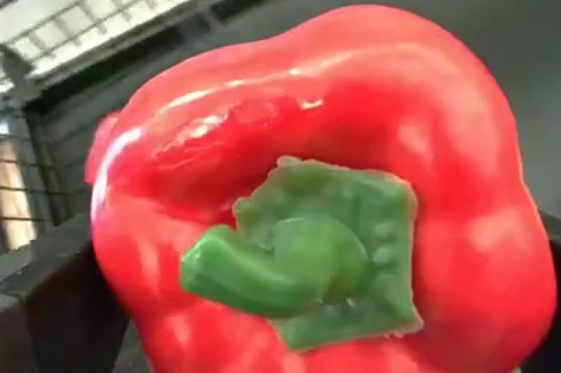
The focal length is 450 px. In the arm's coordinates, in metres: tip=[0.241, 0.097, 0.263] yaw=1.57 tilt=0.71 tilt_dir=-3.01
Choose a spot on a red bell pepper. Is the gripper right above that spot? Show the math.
Red bell pepper: pixel (346, 137)
Spot straight below the gripper: (307, 207)
Error right in the image ≈ 0.008 m
Error up in the image ≈ 0.003 m
Image right, in the arm's axes = (cos(yaw), sin(yaw)) = (cos(1.57), sin(1.57)) = (0.001, 1.000)
Image up, in the arm's axes = (-sin(yaw), cos(yaw)) = (-1.000, 0.001)
Move = error right × image right + error up × image up = 0.008 × (0.001, 1.000) + 0.003 × (-1.000, 0.001) = (-0.003, 0.008) m
Goal = tip + move = (0.241, 0.097) + (-0.003, 0.008) = (0.238, 0.105) m
Distance to move = √((-0.003)² + 0.008²) = 0.009 m
Lined up (within 0.02 m)? 0.009 < 0.02, so yes
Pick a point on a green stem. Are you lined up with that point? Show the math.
Green stem: pixel (297, 248)
Spot straight below the gripper: (307, 207)
Error right in the image ≈ 0.000 m
Error up in the image ≈ -0.013 m
Image right, in the arm's axes = (cos(yaw), sin(yaw)) = (cos(1.57), sin(1.57)) = (0.001, 1.000)
Image up, in the arm's axes = (-sin(yaw), cos(yaw)) = (-1.000, 0.001)
Move = error right × image right + error up × image up = 0.000 × (0.001, 1.000) + (-0.013) × (-1.000, 0.001) = (0.013, 0.000) m
Goal = tip + move = (0.241, 0.097) + (0.013, 0.000) = (0.254, 0.097) m
Distance to move = √(0.013² + 0.000²) = 0.013 m
Lined up (within 0.02 m)? 0.013 < 0.02, so yes
